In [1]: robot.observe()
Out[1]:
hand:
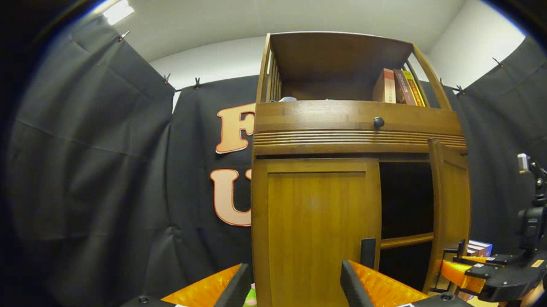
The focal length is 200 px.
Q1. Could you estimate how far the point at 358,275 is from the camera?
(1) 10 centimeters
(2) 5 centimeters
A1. (1) 10 centimeters

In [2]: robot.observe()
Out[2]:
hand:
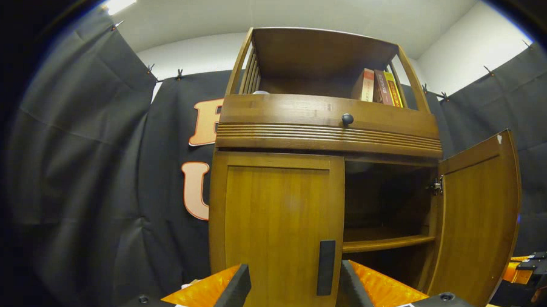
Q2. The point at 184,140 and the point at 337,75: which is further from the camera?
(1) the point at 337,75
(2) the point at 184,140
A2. (2) the point at 184,140

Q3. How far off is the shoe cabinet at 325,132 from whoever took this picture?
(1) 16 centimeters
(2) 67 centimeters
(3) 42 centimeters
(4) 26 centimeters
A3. (3) 42 centimeters

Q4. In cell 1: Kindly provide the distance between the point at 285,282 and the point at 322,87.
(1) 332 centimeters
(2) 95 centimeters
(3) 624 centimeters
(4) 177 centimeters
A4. (2) 95 centimeters

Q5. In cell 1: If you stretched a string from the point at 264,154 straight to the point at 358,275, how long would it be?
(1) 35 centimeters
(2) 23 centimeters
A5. (1) 35 centimeters

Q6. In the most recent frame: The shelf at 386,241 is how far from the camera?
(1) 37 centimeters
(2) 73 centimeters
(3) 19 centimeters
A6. (1) 37 centimeters

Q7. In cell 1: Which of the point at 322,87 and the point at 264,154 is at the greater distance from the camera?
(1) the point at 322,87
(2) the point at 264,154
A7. (1) the point at 322,87

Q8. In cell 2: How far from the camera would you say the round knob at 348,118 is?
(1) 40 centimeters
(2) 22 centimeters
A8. (1) 40 centimeters

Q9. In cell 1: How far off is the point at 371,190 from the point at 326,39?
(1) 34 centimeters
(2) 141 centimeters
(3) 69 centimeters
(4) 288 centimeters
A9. (3) 69 centimeters

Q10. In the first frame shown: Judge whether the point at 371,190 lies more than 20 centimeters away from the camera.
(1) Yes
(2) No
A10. (1) Yes

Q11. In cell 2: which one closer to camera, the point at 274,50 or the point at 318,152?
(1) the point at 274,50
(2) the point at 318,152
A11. (2) the point at 318,152

